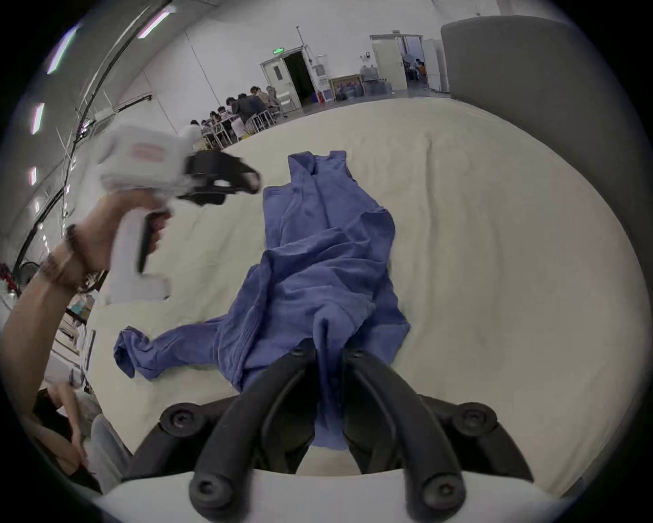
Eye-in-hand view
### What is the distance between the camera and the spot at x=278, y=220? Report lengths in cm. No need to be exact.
28

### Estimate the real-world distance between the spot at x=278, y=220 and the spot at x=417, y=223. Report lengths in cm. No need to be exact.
20

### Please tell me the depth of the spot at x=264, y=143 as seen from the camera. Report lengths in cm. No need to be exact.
73

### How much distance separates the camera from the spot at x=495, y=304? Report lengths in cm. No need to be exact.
14

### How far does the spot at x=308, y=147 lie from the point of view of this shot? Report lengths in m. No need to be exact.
0.49

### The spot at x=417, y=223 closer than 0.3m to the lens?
Yes

